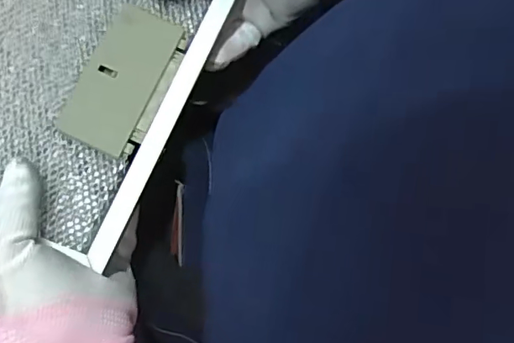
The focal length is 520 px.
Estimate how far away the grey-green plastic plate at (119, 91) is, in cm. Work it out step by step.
Opposite edges: (155, 14), (88, 147)
Real size ≈ 8.5 cm
Apparent size = √((155 − 88)² + (147 − 14)²) = 149 px
Distance = focal length × real size / apparent size = 520 × 8.5 / 149 = 29.7 cm
